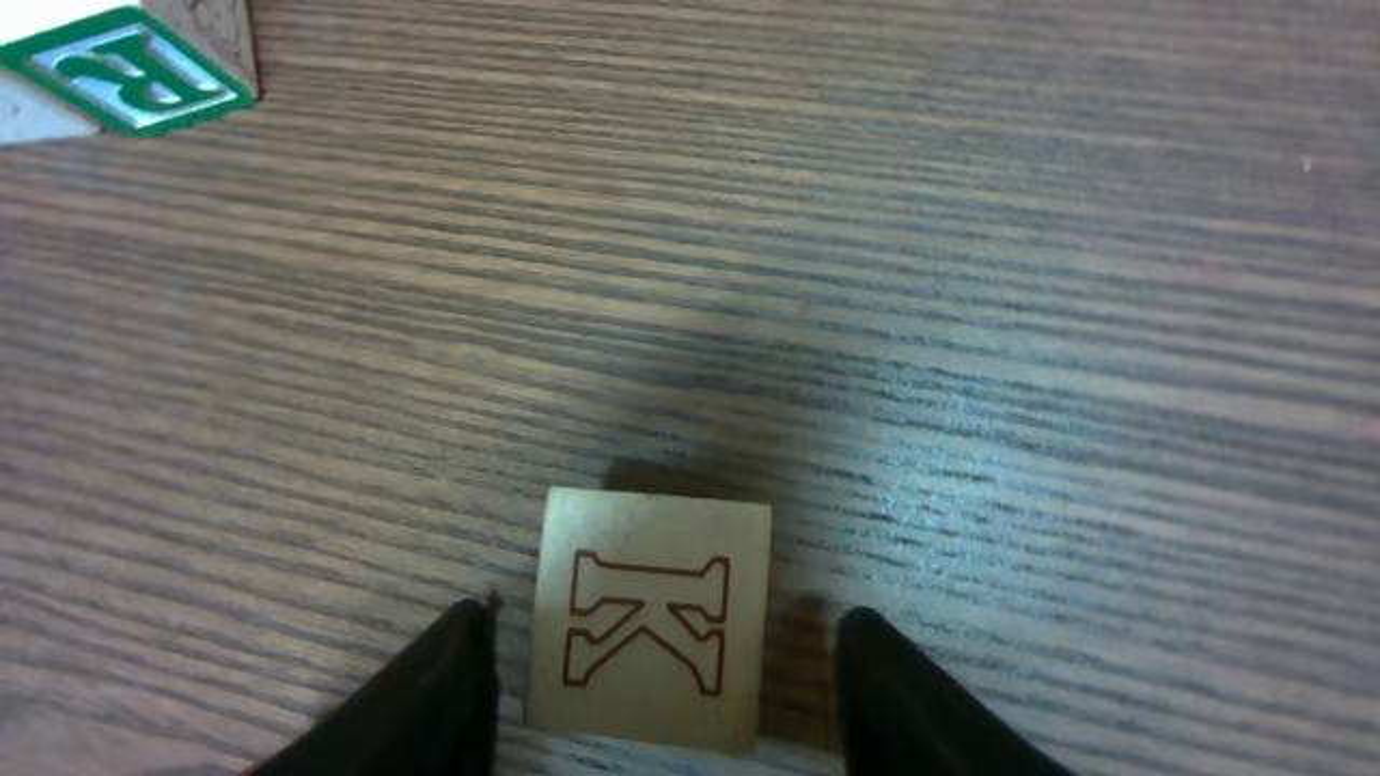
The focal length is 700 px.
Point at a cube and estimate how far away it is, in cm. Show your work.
Location: (650, 617)
Opposite edges: (536, 611), (762, 628)
Apparent size = √((762 − 536)² + (628 − 611)²) = 227 px
Physical size ≈ 3.1 cm
Depth = focal length × physical size / apparent size = 700 × 3.1 / 227 = 9.6 cm
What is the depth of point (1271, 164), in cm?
11.7
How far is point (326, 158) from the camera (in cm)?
14.1
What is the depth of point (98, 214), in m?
0.145
